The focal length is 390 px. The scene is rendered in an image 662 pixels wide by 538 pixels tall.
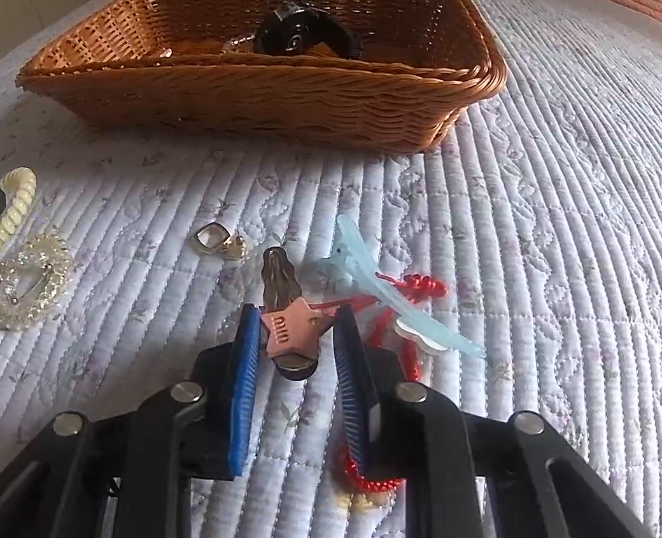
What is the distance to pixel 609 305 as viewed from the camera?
0.487 feet

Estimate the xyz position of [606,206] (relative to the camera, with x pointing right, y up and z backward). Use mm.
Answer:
(162, 31, -187)

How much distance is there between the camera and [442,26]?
0.232 meters

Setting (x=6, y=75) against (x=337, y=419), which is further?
(x=6, y=75)

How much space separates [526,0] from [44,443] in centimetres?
73.5

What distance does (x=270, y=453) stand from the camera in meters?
0.117

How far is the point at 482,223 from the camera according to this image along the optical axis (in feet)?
0.579

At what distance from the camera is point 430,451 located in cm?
6.7

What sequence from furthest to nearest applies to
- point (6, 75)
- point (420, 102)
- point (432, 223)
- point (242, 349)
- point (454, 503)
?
1. point (6, 75)
2. point (432, 223)
3. point (420, 102)
4. point (242, 349)
5. point (454, 503)

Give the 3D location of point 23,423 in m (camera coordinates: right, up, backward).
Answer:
(-0.120, -0.067, -0.113)

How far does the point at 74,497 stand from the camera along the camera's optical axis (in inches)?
1.93

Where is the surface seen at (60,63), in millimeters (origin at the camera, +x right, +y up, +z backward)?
(-185, 137, -194)

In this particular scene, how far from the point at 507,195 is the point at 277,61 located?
5.19 inches

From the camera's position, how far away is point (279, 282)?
138 mm

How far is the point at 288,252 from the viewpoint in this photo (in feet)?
0.547

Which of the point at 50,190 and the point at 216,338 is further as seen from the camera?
the point at 50,190

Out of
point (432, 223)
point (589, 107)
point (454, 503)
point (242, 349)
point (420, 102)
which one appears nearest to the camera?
point (454, 503)

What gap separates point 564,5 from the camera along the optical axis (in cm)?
50.2

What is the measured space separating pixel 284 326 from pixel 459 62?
0.170 metres

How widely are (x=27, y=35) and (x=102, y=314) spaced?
4.740ft

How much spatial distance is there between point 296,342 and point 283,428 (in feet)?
0.102

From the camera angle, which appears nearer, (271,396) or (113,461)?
(113,461)

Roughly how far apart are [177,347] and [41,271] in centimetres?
8.6
